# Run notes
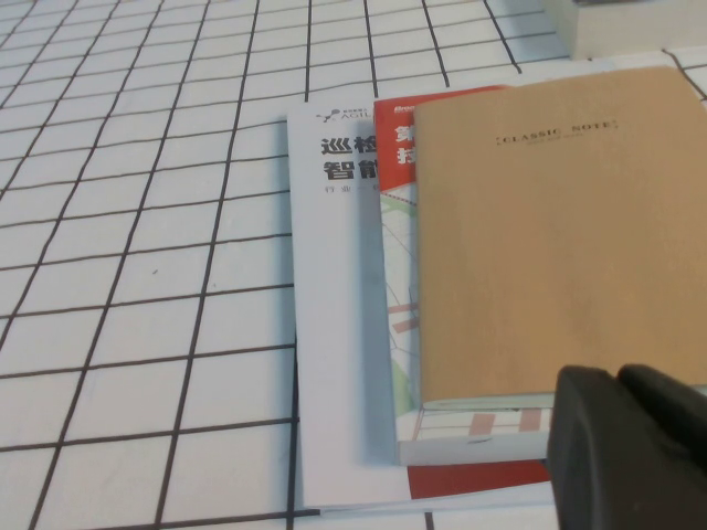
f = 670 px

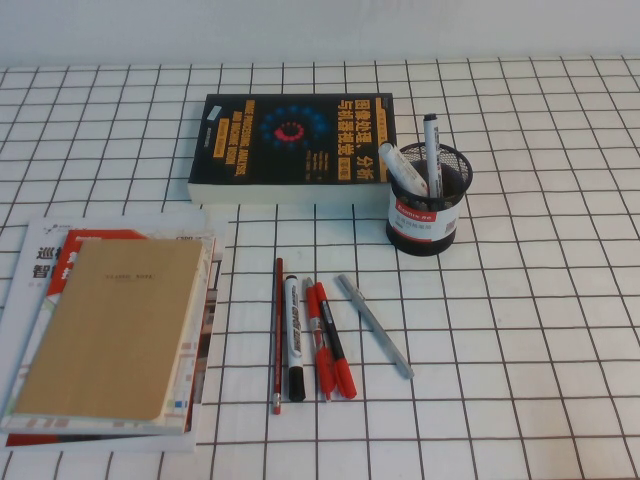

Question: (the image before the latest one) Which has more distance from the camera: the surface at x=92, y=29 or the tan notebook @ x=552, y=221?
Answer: The surface at x=92, y=29.

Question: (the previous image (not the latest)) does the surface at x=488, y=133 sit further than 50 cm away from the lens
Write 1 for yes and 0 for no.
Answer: 0

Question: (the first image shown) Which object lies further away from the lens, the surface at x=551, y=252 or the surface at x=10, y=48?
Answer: The surface at x=10, y=48.

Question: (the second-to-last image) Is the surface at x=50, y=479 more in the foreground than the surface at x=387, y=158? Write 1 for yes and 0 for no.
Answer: 1

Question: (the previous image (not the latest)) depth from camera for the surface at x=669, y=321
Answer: 25.0 cm.

